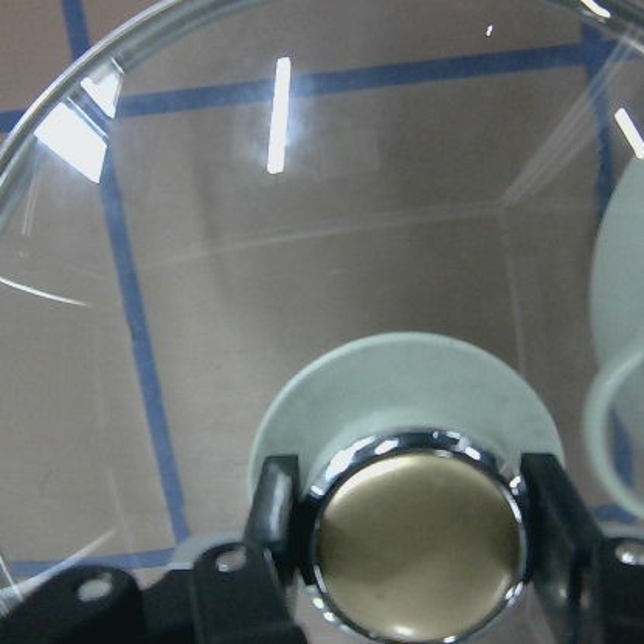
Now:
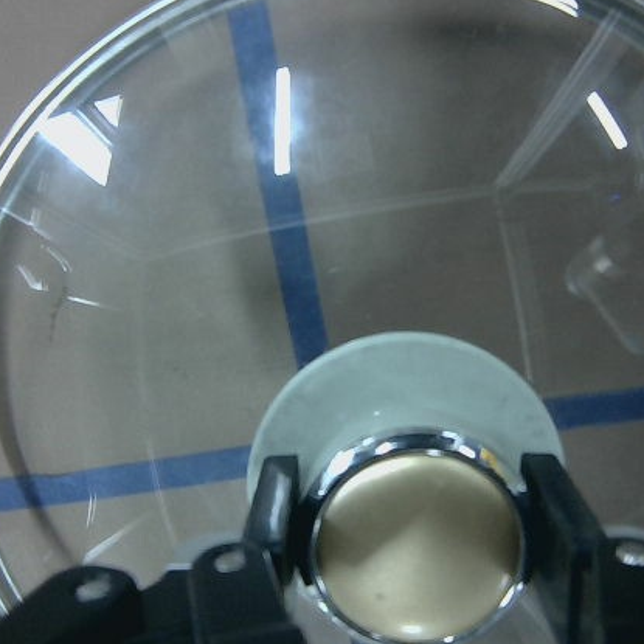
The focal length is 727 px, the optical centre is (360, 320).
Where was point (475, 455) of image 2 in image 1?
moved
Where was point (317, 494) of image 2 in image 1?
moved
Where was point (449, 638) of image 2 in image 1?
moved
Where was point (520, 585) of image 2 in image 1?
moved
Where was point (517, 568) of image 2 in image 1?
moved
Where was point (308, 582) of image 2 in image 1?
moved
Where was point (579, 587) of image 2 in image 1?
on the gripper
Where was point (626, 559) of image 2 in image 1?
on the gripper
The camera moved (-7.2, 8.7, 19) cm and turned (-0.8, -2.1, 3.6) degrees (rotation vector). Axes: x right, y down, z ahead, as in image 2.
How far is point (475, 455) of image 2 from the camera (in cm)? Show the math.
Same point in image 1: it moved, so can't triangulate
Estimated depth ≈ 12.7 cm
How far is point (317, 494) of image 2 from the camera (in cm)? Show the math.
Same point in image 1: it moved, so can't triangulate
Estimated depth ≈ 13.0 cm
